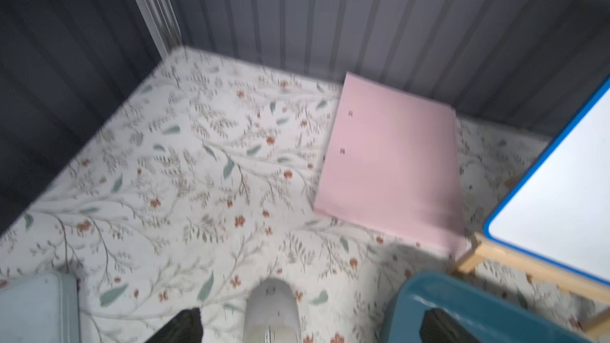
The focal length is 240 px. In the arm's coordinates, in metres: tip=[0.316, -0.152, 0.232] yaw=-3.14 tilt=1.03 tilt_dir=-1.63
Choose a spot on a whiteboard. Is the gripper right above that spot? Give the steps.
Whiteboard: pixel (570, 216)
Going straight down, the gripper lands at: (291, 335)
Offset right in the picture ≈ 0.278 m
Offset up in the picture ≈ 0.096 m
Picture right, in the arm's axes = (cos(yaw), sin(yaw)) = (cos(-3.14), sin(-3.14)) = (-1.000, -0.002)
Picture up, in the arm's axes = (-sin(yaw), cos(yaw)) = (0.002, -1.000)
Move = offset right × picture right + offset up × picture up = 0.278 × (-1.000, -0.002) + 0.096 × (0.002, -1.000) = (-0.278, -0.097) m
Target = tip + move = (0.316, -0.152) + (-0.278, -0.097) = (0.038, -0.249) m
Distance to move = √((-0.278)² + (-0.097)²) = 0.294 m
Lined up (within 0.02 m)? 0.294 ≥ 0.02, so no
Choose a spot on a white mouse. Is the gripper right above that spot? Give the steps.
White mouse: pixel (272, 332)
Going straight down, the gripper lands at: (291, 335)
Offset right in the picture ≈ -0.020 m
Offset up in the picture ≈ 0.002 m
Picture right, in the arm's axes = (cos(yaw), sin(yaw)) = (cos(-3.14), sin(-3.14)) = (-1.000, -0.002)
Picture up, in the arm's axes = (-sin(yaw), cos(yaw)) = (0.002, -1.000)
Move = offset right × picture right + offset up × picture up = -0.020 × (-1.000, -0.002) + 0.002 × (0.002, -1.000) = (0.020, -0.002) m
Target = tip + move = (0.316, -0.152) + (0.020, -0.002) = (0.336, -0.154) m
Distance to move = √(0.020² + (-0.002)²) = 0.02010 m
Lined up (within 0.02 m)? 0.02010 ≥ 0.02, so no
